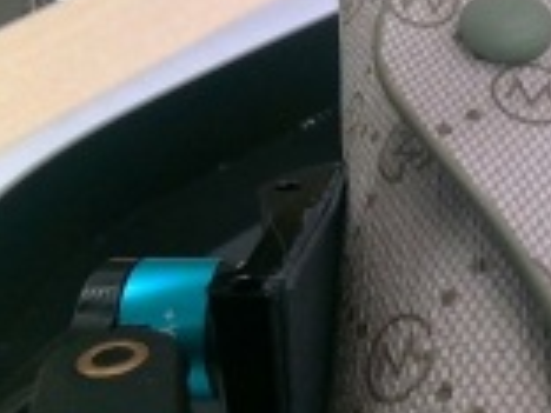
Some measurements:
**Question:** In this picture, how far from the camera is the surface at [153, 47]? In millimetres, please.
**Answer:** about 269 mm

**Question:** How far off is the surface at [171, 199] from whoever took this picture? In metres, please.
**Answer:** about 0.191 m

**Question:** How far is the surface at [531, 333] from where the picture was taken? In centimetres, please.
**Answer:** about 7.7 cm

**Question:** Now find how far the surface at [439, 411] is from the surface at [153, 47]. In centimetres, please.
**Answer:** about 21.2 cm

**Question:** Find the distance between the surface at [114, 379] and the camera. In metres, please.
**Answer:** about 0.072 m

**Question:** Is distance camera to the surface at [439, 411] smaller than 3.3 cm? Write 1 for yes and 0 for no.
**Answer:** 0

